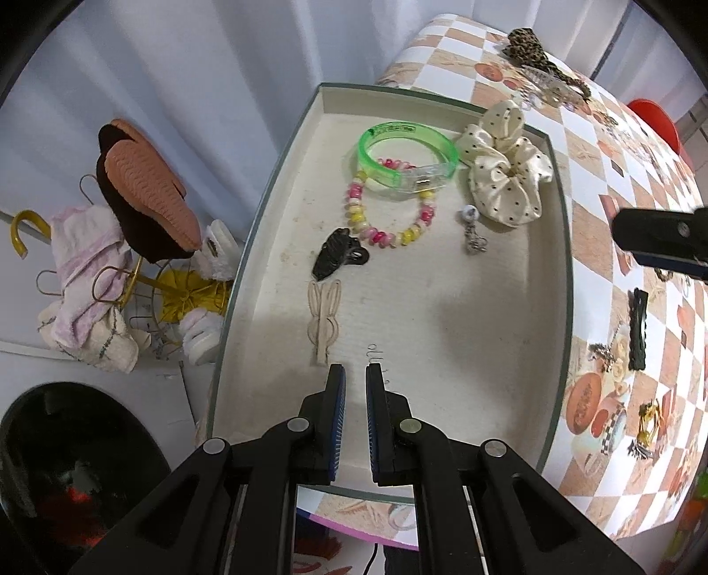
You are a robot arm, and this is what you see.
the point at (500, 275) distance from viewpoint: 0.174 m
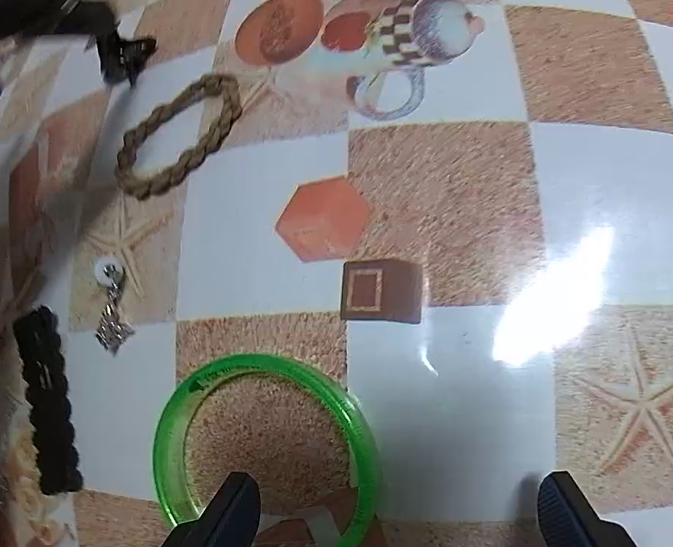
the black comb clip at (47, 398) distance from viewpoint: 0.164 m
